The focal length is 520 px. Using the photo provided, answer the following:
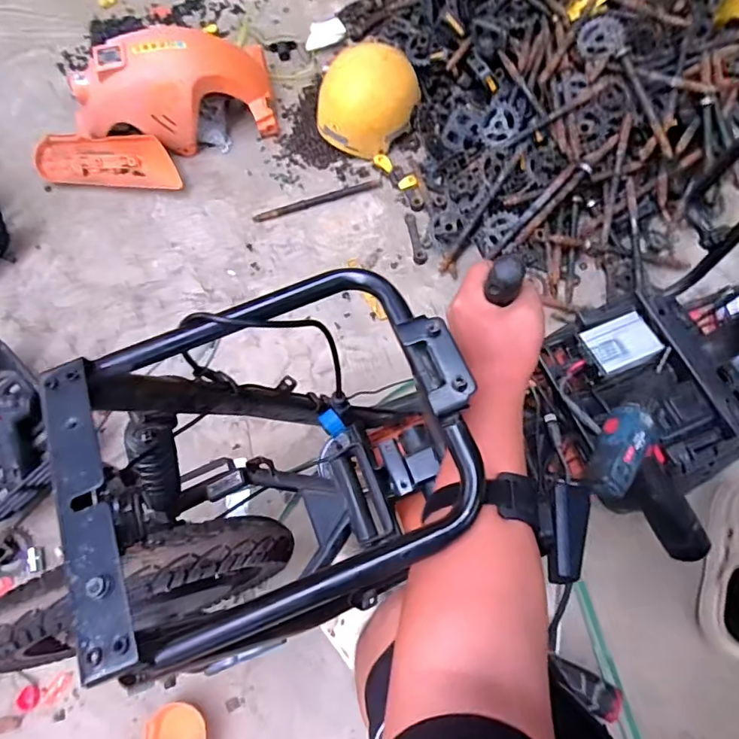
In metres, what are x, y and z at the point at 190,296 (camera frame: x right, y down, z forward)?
(-0.384, -0.156, 1.118)

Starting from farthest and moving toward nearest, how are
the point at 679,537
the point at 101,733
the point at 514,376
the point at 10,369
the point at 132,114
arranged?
1. the point at 132,114
2. the point at 10,369
3. the point at 101,733
4. the point at 679,537
5. the point at 514,376

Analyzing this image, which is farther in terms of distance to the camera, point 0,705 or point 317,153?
point 317,153

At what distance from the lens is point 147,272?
1.148m

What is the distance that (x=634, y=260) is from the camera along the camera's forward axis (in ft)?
3.596

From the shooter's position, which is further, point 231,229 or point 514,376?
point 231,229

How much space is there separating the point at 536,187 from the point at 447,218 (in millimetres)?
192

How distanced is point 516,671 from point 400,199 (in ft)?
3.462

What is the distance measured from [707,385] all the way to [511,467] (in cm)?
47.0

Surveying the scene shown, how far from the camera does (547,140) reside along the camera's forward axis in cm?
110.3

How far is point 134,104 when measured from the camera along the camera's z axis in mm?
1149

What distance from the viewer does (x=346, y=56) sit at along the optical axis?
3.874ft

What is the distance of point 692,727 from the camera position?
33.51 inches

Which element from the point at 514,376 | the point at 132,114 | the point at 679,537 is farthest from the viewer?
the point at 132,114

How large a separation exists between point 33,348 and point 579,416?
105.4cm

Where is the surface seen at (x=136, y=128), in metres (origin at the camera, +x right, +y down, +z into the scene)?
(-0.532, -0.551, 1.190)

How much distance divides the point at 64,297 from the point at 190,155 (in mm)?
439

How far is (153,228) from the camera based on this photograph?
3.894ft

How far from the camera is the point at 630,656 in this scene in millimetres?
878

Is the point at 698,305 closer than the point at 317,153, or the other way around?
the point at 698,305

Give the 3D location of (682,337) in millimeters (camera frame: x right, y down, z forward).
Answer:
(437, -45, 729)

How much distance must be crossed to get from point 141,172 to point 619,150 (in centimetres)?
106.9

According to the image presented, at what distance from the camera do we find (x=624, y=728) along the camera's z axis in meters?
0.838
